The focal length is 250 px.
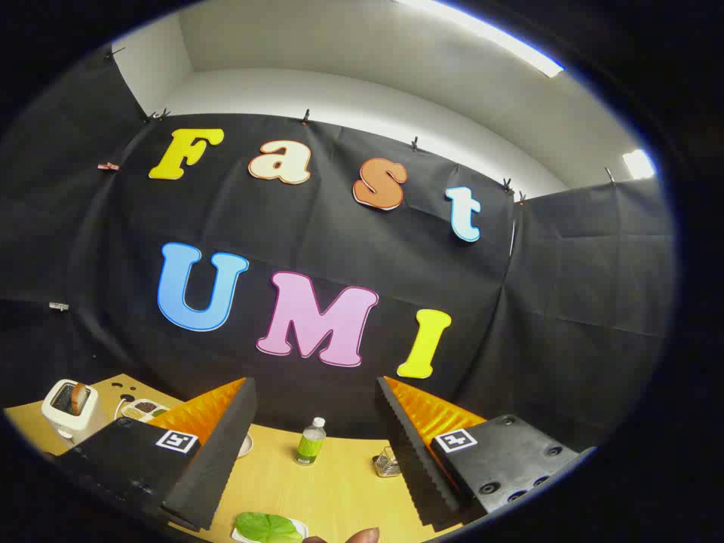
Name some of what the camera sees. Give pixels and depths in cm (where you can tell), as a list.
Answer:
- white tray [301, 526]
- light wooden table [329, 490]
- small green bottle [311, 442]: 45.2 cm
- white toaster [62, 410]
- small metal rack [388, 464]

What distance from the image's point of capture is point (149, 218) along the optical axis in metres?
0.658

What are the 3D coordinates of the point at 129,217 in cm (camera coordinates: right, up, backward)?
(-90.3, 26.9, -63.1)

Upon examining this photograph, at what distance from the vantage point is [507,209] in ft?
3.525

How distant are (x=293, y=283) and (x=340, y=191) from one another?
41.8 cm

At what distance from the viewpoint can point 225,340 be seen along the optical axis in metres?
0.683

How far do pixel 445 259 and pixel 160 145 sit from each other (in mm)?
1388

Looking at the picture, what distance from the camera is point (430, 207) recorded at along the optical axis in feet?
3.127

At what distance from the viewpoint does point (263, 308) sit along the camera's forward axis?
725 mm

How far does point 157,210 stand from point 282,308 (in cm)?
66.2

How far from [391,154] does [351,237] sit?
502mm

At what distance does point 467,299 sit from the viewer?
0.926m

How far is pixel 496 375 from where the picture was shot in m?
0.861

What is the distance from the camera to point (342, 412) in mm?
738

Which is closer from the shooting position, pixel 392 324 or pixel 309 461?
pixel 309 461

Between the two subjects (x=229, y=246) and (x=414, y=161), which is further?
(x=414, y=161)

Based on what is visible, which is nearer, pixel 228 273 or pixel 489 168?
pixel 228 273

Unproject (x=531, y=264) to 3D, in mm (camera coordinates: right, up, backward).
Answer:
(785, 47, -941)
